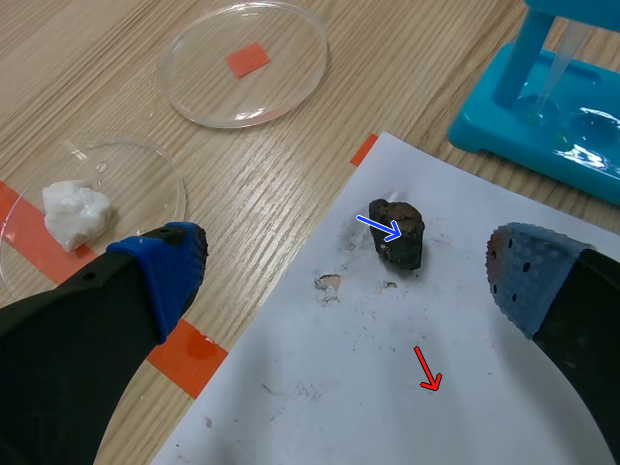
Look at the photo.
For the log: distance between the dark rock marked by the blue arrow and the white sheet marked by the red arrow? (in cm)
5.4 centimetres

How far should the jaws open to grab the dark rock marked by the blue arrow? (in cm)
1.9 centimetres

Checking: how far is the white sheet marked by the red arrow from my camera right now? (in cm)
12.9 centimetres

